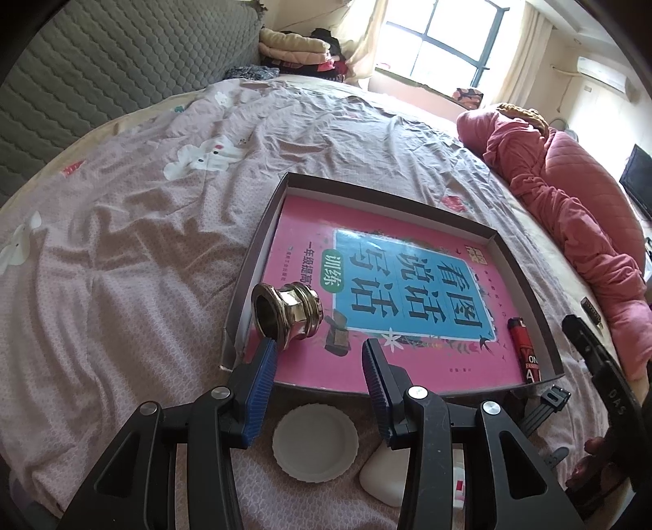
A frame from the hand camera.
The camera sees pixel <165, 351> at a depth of 132 mm.
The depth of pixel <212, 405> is 67 mm.
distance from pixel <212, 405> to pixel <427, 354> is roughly 163 mm
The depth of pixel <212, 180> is 268 mm.
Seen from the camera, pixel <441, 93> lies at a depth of 1998 mm.
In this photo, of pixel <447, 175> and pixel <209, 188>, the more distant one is pixel <447, 175>.
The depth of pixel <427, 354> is 178 mm.
